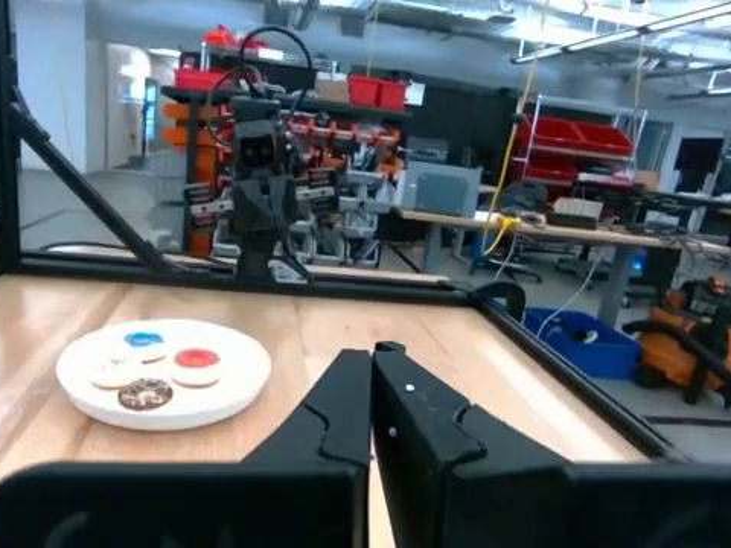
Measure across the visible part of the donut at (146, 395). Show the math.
Actual size ≈ 4.4 cm
Edges: (118, 395), (172, 395)
Size in the image = 172 - 118 = 54 px
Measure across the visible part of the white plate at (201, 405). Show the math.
Actual size ≈ 18.4 cm
Edges: (57, 375), (268, 375)
Size in the image = 268 - 57 = 211 px
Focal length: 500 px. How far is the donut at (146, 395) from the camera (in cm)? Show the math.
Depth = focal length · actual size / size in the image = 500 · 4.4 / 54 = 40.7 cm
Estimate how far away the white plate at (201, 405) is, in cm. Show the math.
Depth = focal length · actual size / size in the image = 500 · 18.4 / 211 = 43.6 cm
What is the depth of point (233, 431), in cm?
40.3
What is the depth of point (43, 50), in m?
4.211
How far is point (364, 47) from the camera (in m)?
4.484
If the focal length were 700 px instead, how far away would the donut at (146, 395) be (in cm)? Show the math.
Depth = focal length · actual size / size in the image = 700 · 4.4 / 54 = 57.0 cm
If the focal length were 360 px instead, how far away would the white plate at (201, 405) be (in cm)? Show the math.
Depth = focal length · actual size / size in the image = 360 · 18.4 / 211 = 31.4 cm
